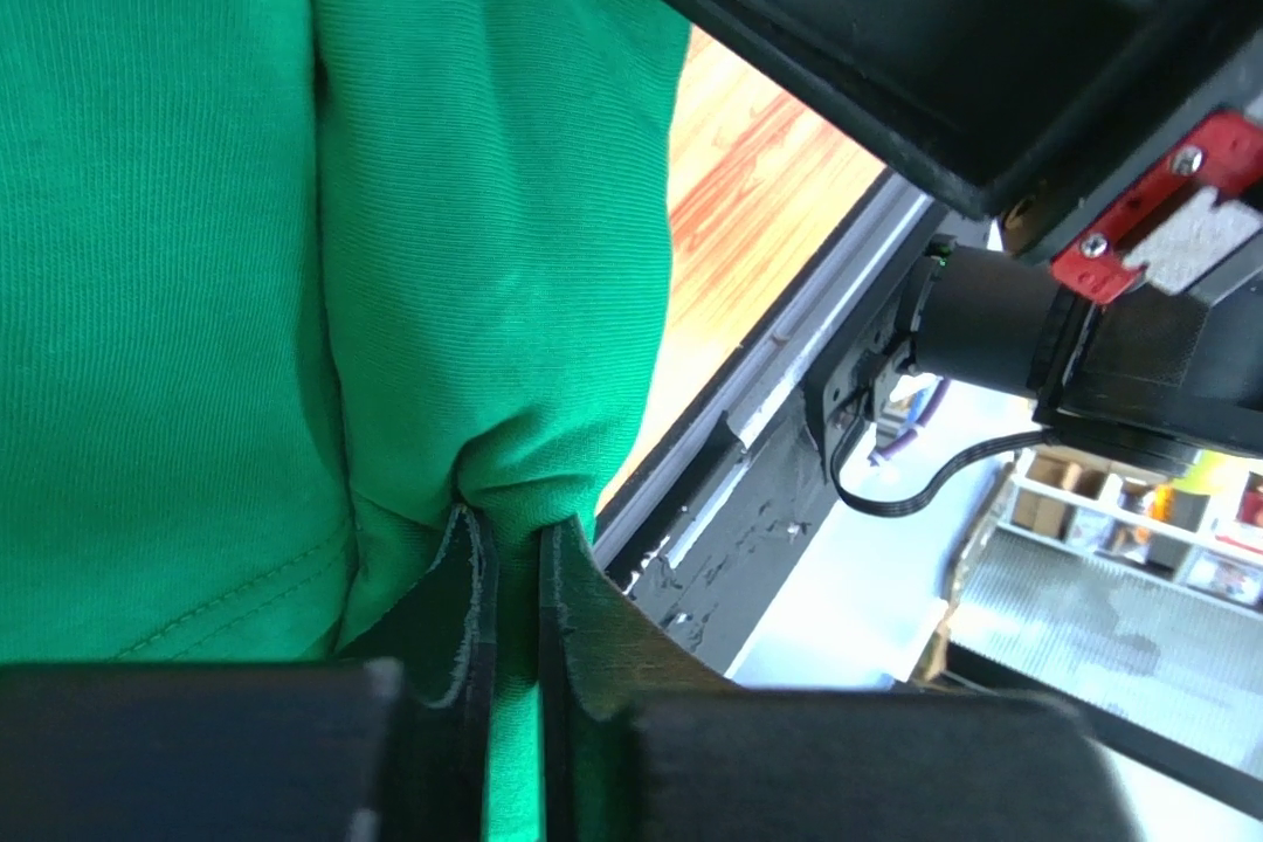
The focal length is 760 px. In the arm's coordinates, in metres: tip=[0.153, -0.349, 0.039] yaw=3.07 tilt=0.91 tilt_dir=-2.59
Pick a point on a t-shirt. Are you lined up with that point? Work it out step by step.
T-shirt: at (118, 317)
Spot straight below the gripper: (428, 479)
Offset right in the image ≈ -0.056 m
Offset up in the image ≈ 0.047 m
Image right, in the arm's axes = (cos(yaw), sin(yaw)) = (cos(3.07), sin(3.07)) = (-0.997, 0.072)
Image up, in the arm's axes = (-sin(yaw), cos(yaw)) = (-0.072, -0.997)
Move = offset right × image right + offset up × image up = -0.056 × (-0.997, 0.072) + 0.047 × (-0.072, -0.997) = (0.052, -0.051) m
New position = tip + move = (0.153, -0.349) + (0.052, -0.051) = (0.205, -0.400) m
Distance to move = √(0.052² + (-0.051)²) = 0.073 m
Lined up (within 0.02 m)? 0.073 ≥ 0.02, so no
